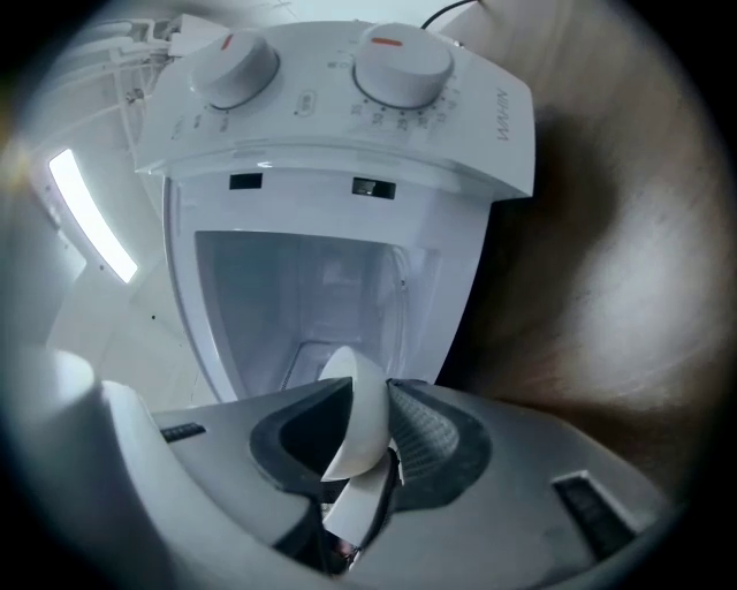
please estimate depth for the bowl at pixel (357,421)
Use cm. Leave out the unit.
9.0

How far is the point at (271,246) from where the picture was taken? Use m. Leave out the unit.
0.222

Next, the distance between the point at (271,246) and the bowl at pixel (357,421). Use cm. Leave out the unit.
23.5

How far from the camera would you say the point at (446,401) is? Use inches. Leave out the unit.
2.6

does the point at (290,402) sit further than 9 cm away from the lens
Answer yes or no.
No.

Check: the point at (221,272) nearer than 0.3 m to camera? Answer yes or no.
Yes.

